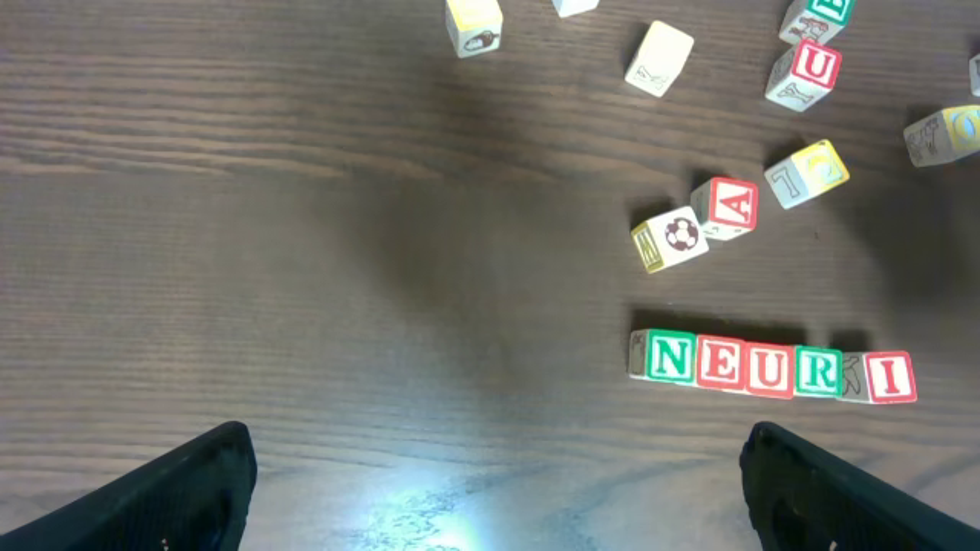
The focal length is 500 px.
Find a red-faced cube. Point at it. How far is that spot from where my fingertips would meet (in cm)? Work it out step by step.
Where the fingertips would meet: at (488, 452), depth ≈ 9.5 cm
Red-faced cube: at (723, 198), depth ≈ 30.6 cm
Ahead = object depth - fingertip depth = 30.6 - 9.5 = 21.1 cm
Right of the fingertips ≈ 14.3 cm
Down from the fingertips ≈ -8.2 cm
Distance = sqrt(ahead^2 + right^2 + down^2) = sqrt(21.1^2 + 14.3^2 + (-8.2)^2) = 26.8 cm
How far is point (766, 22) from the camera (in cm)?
36.5
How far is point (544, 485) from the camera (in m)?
0.299
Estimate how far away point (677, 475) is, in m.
0.305
